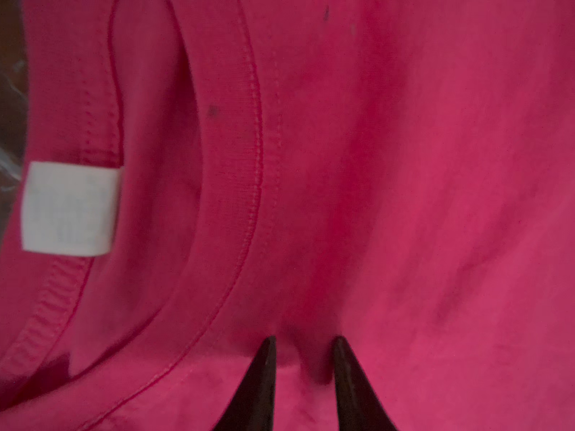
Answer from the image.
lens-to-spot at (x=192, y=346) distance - 98 millimeters
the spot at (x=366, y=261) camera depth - 96 millimeters
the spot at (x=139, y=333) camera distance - 97 millimeters
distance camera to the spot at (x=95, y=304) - 94 millimeters
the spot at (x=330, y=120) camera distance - 85 millimeters
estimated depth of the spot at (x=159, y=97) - 81 millimeters
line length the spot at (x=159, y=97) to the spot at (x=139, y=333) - 81 millimeters
